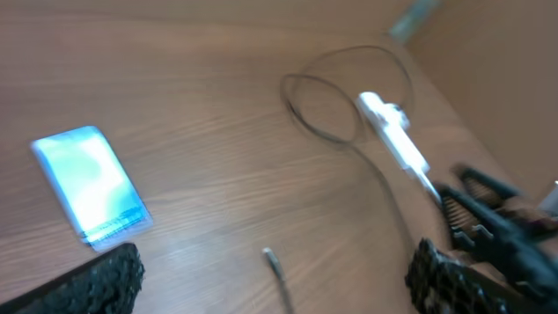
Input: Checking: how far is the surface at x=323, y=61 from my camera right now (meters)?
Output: The surface at x=323, y=61 sits about 0.749 meters away.
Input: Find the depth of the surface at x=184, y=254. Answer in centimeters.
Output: Maybe 37.6 centimeters.
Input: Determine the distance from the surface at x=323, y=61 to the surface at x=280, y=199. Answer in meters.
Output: That's roughly 0.436 meters.
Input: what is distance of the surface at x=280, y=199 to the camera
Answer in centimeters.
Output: The depth is 47.8 centimeters.
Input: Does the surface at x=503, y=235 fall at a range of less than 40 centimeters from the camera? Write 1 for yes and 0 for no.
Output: 1
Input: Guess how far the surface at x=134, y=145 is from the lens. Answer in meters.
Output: I'd estimate 0.424 meters.
